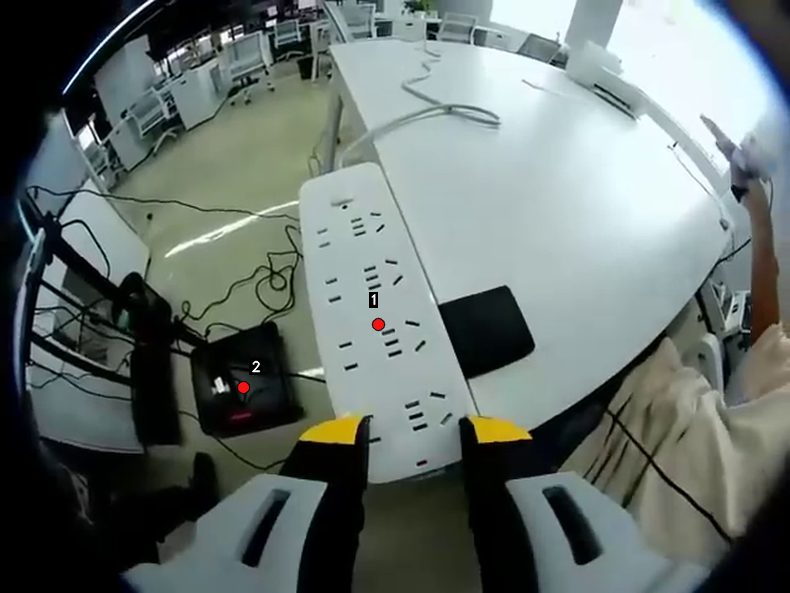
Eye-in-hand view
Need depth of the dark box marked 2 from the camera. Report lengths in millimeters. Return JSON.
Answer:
{"estimate_mm": 734}
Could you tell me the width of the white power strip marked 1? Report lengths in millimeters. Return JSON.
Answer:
{"estimate_mm": 74}
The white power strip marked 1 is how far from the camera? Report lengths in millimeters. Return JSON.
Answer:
{"estimate_mm": 146}
